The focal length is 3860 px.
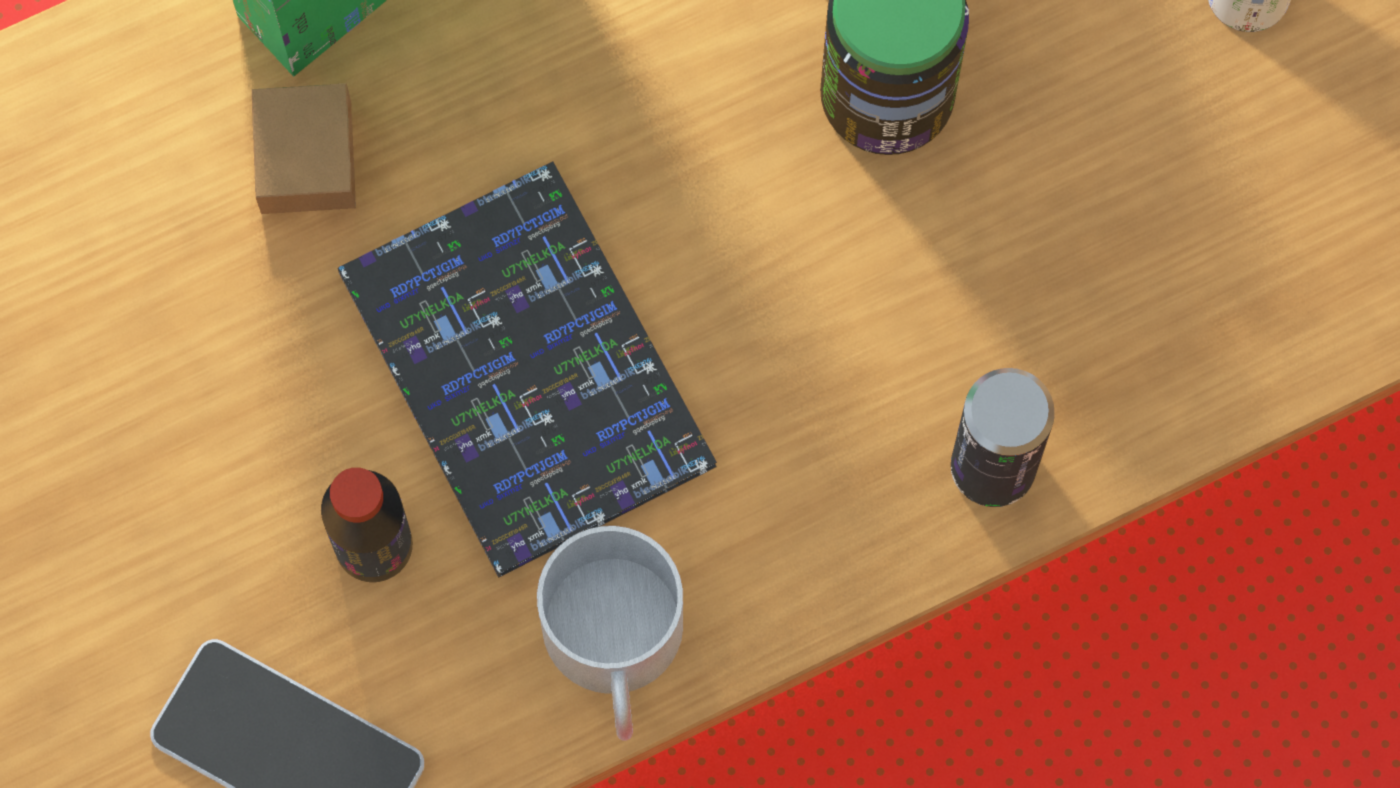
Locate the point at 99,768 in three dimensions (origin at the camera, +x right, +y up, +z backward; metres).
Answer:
(-0.363, -0.226, -2.335)

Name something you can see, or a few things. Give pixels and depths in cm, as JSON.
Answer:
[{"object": "box", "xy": [303, 148], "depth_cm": 240.6}, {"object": "book", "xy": [526, 368], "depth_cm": 239.1}]

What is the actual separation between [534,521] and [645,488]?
2.79 inches

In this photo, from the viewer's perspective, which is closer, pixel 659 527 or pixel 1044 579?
pixel 659 527

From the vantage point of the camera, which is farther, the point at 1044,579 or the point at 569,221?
the point at 1044,579

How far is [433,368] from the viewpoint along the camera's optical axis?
2391 millimetres

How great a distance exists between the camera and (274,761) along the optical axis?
7.638 feet

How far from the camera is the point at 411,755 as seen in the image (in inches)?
91.70

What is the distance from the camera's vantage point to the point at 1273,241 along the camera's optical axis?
7.959 ft

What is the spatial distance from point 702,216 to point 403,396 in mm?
220

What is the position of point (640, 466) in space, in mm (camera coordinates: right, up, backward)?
(-37, -45, -2374)

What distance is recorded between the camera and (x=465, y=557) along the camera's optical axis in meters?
2.371

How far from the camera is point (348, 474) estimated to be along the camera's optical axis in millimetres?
2250

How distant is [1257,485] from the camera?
301.5 cm

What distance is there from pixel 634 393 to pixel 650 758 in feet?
2.080

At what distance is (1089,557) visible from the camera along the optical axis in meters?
2.999

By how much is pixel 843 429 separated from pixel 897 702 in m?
0.617

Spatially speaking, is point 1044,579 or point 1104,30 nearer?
point 1104,30
